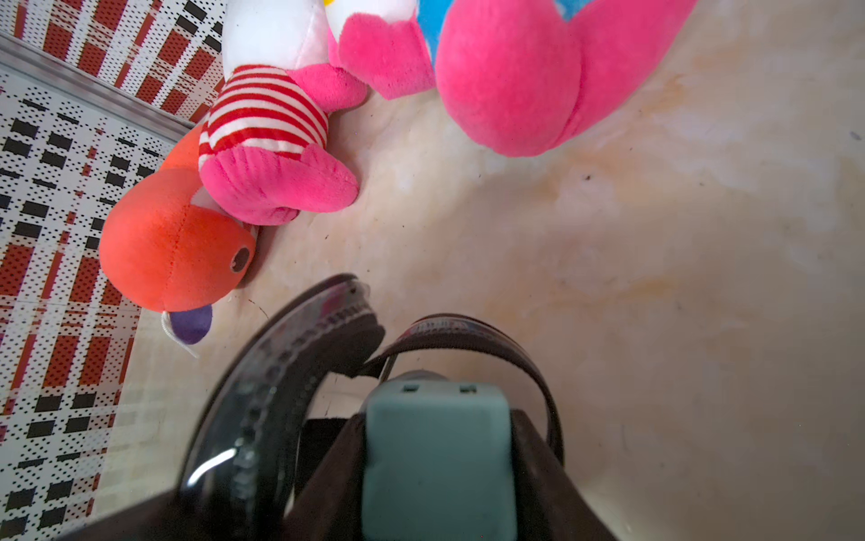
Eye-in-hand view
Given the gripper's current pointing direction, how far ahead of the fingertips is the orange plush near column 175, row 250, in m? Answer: 0.134
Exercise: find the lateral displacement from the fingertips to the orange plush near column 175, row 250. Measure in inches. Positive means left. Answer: 7.4
